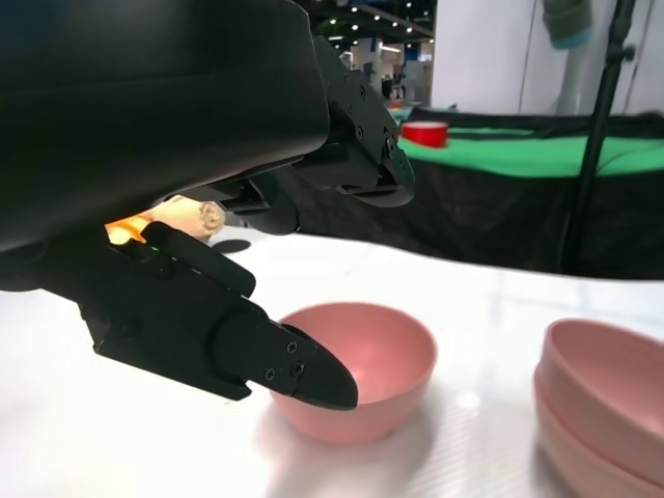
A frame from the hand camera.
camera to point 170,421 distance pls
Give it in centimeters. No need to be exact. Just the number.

27

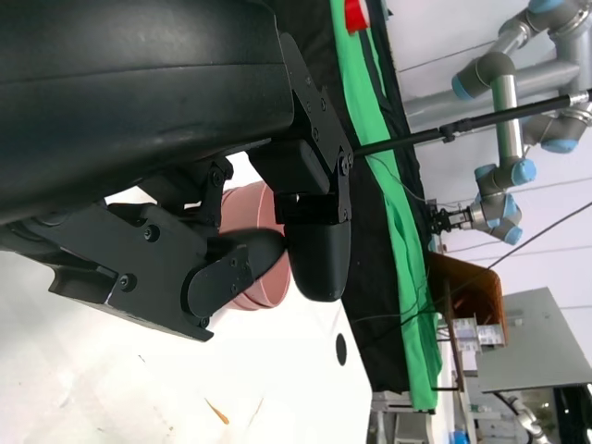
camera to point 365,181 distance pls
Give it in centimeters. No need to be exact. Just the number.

92

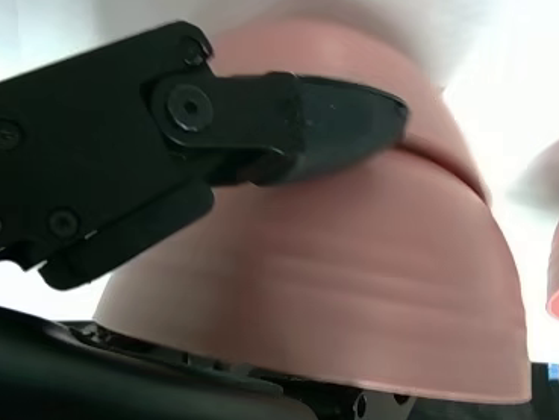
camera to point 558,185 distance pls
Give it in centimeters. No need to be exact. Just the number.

27

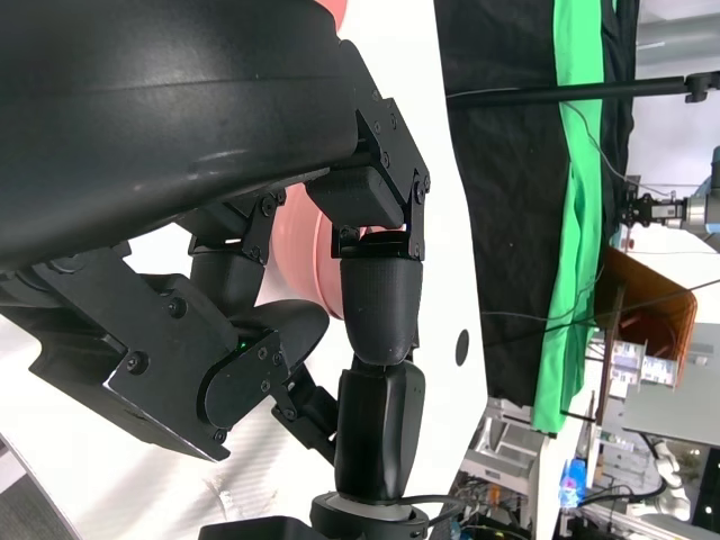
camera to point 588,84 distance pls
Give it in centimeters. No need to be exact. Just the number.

73

